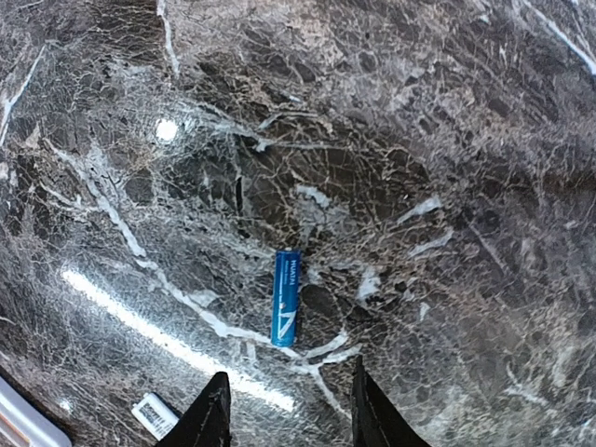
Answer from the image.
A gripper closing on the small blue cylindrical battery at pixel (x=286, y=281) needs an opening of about 10 millimetres.
